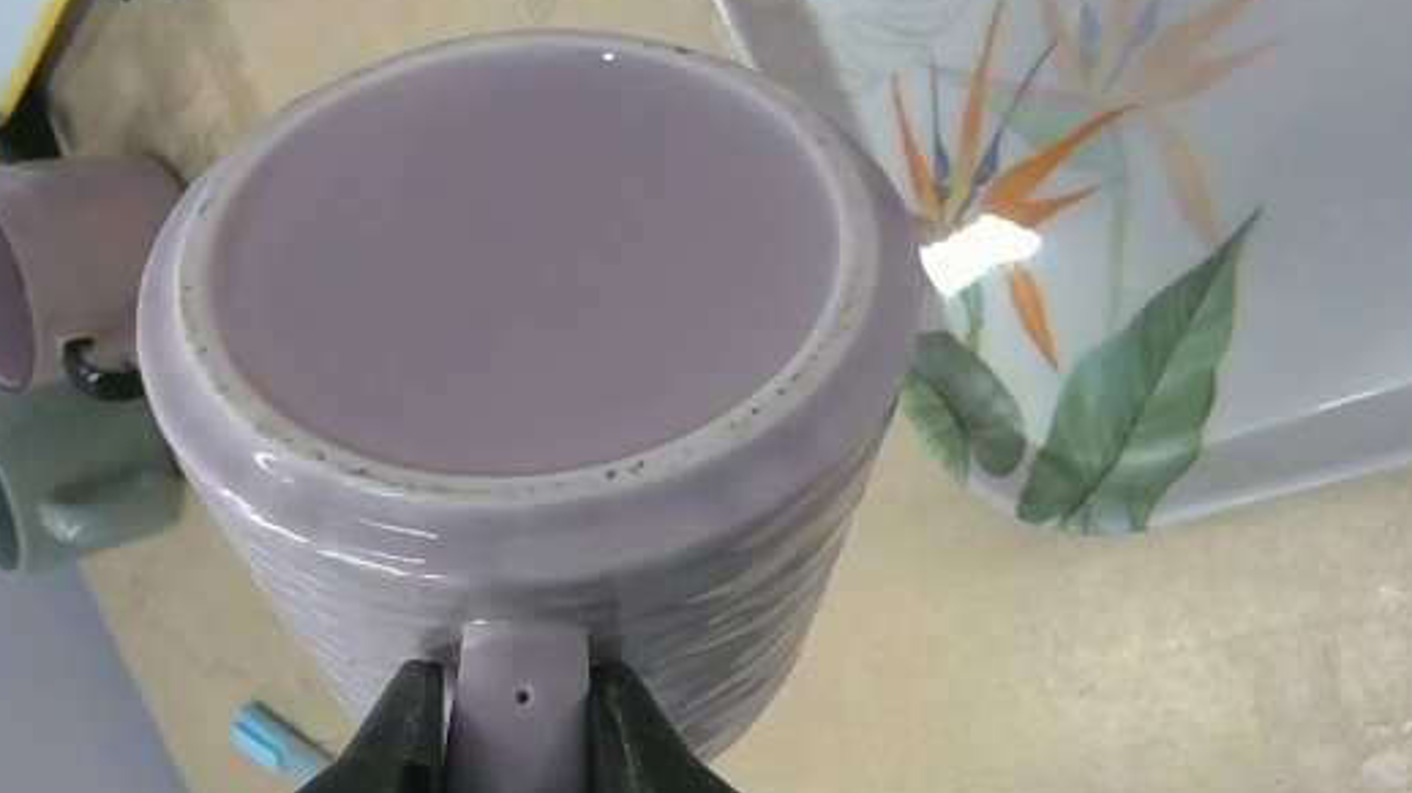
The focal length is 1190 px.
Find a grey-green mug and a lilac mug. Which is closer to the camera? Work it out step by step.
Grey-green mug: pixel (58, 467), depth ≈ 55.9 cm
Lilac mug: pixel (524, 322), depth ≈ 14.8 cm
Comparison: 14.8 < 55.9
Answer: lilac mug
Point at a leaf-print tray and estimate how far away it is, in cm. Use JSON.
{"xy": [1263, 126], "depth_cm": 22.6}
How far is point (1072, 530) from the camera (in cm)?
26.6
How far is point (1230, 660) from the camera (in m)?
0.273
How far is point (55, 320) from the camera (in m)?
0.460
